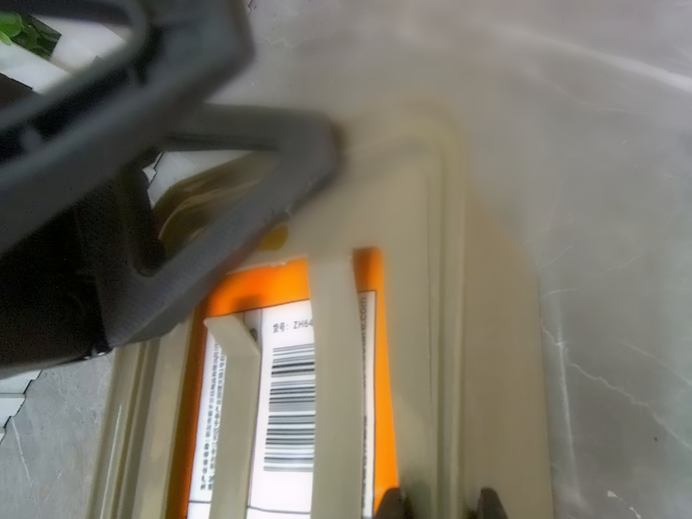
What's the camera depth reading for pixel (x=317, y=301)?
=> Pixel (x=317, y=301) sits about 4.9 inches away.
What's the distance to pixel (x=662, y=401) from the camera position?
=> The depth is 4.6 inches.
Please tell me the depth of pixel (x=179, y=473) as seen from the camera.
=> Its depth is about 5.8 inches.
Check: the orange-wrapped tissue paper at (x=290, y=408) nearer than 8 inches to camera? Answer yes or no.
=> Yes
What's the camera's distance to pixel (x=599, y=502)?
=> 4.8 inches or so.
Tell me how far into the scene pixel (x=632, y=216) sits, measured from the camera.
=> I'd estimate 5.3 inches.
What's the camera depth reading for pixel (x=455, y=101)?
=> About 7.5 inches from the camera.
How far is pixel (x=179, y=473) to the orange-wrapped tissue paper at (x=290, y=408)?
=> About 1.9 inches, straight-line.
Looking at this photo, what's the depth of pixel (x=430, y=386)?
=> The depth is 3.5 inches.
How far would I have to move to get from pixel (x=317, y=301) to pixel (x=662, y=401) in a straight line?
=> About 4.5 inches apart.
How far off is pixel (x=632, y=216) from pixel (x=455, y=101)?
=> I get 3.7 inches.
